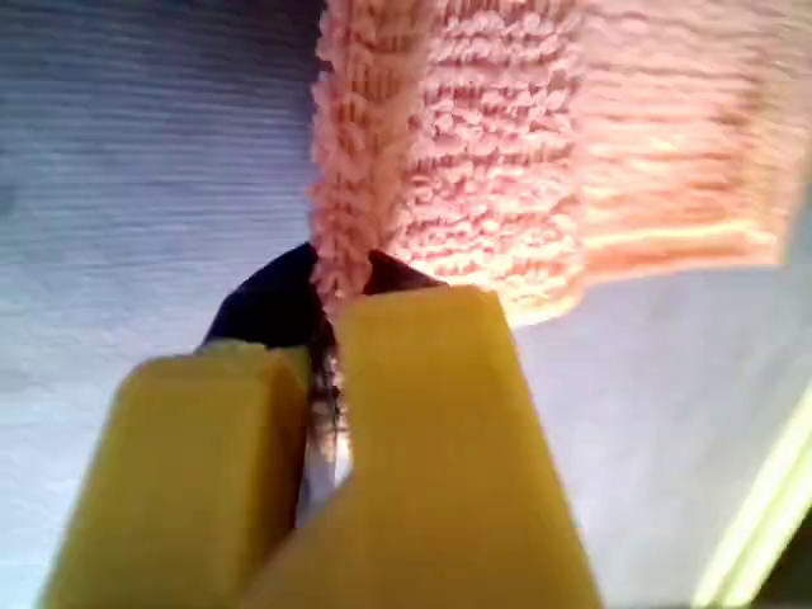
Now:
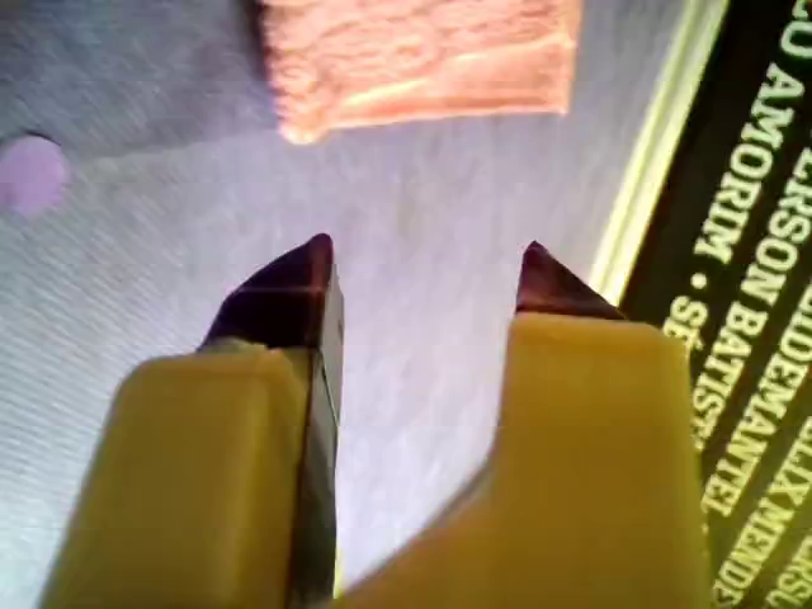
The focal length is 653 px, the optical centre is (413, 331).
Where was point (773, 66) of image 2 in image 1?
out of view
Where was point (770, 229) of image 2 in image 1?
out of view
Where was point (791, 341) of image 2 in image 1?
out of view
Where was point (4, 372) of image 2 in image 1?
out of view
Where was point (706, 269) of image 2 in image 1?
out of view
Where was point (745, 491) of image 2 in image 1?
out of view
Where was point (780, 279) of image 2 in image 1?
out of view
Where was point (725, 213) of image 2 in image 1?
out of view
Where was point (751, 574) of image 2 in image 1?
out of view
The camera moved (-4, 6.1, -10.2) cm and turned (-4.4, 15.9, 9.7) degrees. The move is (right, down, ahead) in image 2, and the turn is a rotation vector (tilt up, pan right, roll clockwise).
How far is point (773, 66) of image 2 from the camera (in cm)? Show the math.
Match in image 1: out of view, so can't triangulate
Depth by eye ≈ 45.1 cm
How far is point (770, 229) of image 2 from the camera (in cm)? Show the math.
Match in image 1: out of view, so can't triangulate
Depth by eye ≈ 48.4 cm
